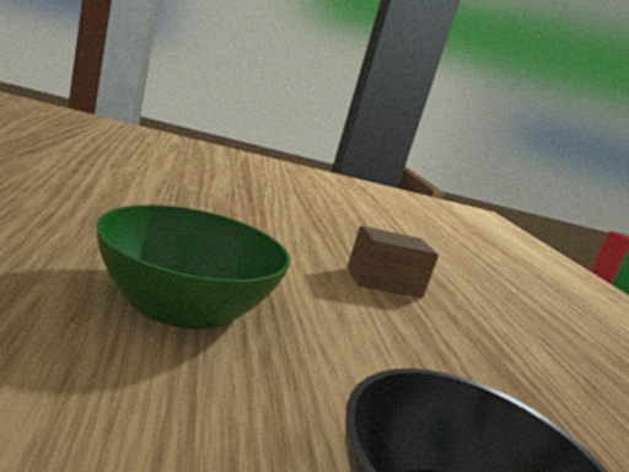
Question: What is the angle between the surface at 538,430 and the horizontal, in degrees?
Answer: ~75 degrees

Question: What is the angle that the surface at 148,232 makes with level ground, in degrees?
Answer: ~64 degrees

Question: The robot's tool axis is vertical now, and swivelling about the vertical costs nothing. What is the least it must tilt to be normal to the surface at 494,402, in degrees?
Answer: ~75 degrees

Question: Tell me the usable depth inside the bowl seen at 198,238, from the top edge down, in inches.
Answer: ~1.3 in

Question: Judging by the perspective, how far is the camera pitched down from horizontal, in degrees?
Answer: ~17 degrees

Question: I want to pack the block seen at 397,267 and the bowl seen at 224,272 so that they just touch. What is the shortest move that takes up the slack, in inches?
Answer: ~3.4 in

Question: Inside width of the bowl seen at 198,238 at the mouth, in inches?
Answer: ~3.8 in

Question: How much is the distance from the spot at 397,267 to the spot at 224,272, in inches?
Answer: ~5.1 in

